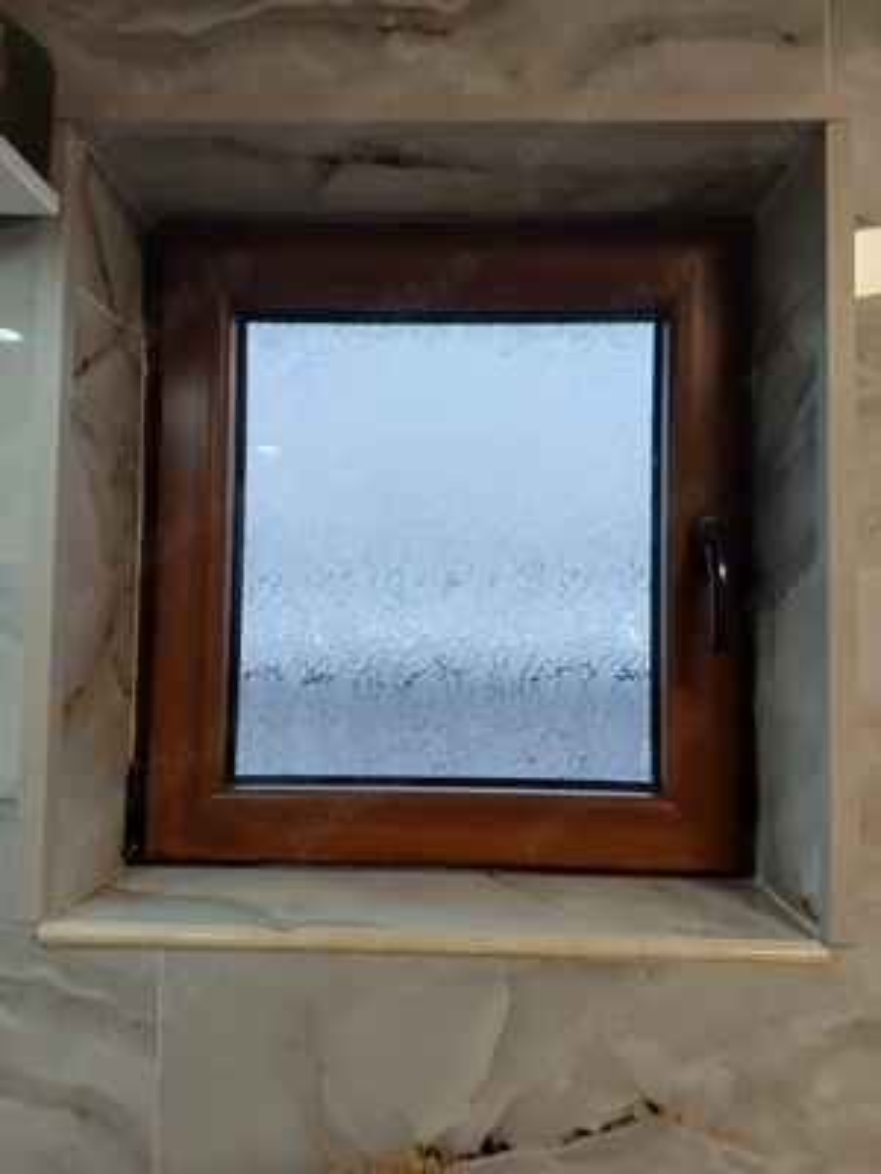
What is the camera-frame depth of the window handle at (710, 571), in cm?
88.1
